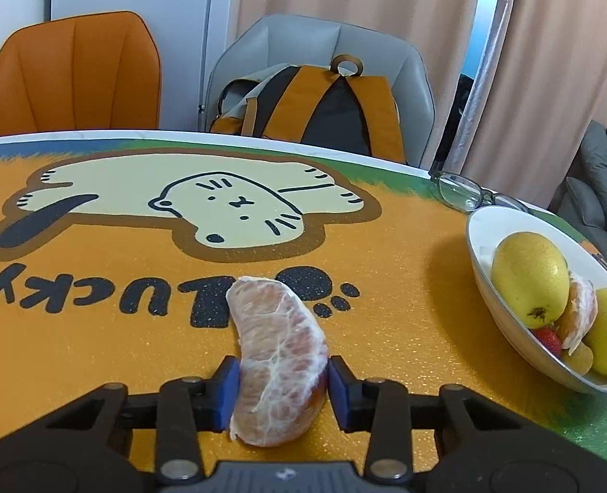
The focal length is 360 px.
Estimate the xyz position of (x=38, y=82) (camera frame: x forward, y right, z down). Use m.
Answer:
(0.632, -0.642, -0.428)

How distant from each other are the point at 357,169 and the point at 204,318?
25.9cm

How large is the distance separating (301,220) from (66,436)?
240 mm

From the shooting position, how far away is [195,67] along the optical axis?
0.854m

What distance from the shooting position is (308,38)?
2.289 feet

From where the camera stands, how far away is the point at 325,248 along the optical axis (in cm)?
25.9

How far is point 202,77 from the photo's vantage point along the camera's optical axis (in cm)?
87.4

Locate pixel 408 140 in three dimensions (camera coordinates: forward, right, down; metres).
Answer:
(0.674, 0.211, -0.215)

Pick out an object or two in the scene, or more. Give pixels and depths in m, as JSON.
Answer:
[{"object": "peeled grapefruit segment", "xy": [279, 358], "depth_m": 0.142}, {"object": "desk", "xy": [96, 344], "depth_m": 0.158}]

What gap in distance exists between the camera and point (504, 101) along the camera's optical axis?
134.3cm

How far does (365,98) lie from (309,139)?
14.9 cm

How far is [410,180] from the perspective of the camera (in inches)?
15.54

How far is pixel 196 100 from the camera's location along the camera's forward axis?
0.907 metres

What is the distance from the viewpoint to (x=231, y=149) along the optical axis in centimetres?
37.0

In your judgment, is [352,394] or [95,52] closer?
[352,394]

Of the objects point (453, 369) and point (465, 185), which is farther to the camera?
point (465, 185)

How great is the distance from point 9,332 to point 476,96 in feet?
5.523

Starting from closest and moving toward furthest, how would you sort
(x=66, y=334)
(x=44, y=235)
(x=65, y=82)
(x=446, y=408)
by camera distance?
(x=446, y=408) → (x=66, y=334) → (x=44, y=235) → (x=65, y=82)
